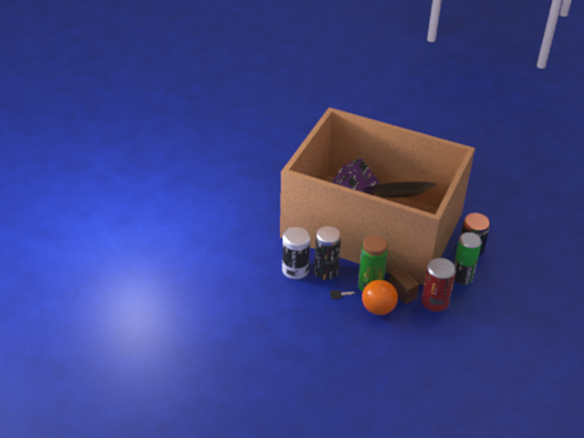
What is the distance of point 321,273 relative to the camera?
7.098 ft

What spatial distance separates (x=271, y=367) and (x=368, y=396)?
8.87 inches

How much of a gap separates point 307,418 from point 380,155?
0.788 meters

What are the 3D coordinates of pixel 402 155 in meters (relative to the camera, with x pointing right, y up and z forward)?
(0.292, 0.167, 2.326)

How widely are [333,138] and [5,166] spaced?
92.5 cm

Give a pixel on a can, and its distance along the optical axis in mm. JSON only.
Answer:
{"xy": [466, 257], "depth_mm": 2116}

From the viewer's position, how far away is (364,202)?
2.091m

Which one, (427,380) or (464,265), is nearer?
(427,380)

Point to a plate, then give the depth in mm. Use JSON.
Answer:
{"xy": [401, 188], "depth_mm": 2306}

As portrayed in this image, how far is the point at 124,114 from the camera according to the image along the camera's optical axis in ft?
8.786

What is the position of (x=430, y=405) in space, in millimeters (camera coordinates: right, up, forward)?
(299, -404, 1912)

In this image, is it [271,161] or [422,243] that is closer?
[422,243]

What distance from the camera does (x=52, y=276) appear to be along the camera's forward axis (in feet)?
7.118

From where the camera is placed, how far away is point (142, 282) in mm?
2163

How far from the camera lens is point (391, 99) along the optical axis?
276.8cm

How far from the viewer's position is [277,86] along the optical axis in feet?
9.220

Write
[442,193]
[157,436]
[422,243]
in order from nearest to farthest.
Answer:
[157,436]
[422,243]
[442,193]

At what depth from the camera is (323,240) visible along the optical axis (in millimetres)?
2095

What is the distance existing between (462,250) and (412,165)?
32.2cm
